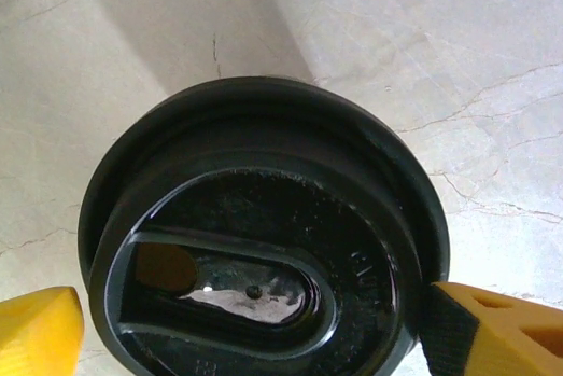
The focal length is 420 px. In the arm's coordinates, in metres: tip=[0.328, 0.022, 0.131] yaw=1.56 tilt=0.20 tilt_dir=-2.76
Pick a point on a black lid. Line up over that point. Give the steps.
Black lid: pixel (263, 236)
Going straight down, the gripper lands at: (252, 303)
Error right in the picture ≈ 0.003 m
Error up in the picture ≈ 0.018 m
Picture right, in the arm's axes = (cos(yaw), sin(yaw)) = (cos(1.56), sin(1.56)) = (0.011, 1.000)
Picture up, in the arm's axes = (-sin(yaw), cos(yaw)) = (-1.000, 0.011)
Move = error right · picture right + error up · picture up = 0.003 · (0.011, 1.000) + 0.018 · (-1.000, 0.011) = (-0.018, 0.003) m
New position = tip + move = (0.328, 0.022) + (-0.018, 0.003) = (0.310, 0.025) m
Distance to move = √((-0.018)² + 0.003²) = 0.018 m
Lined up before moving (within 0.02 m)? 0.018 < 0.02, so yes
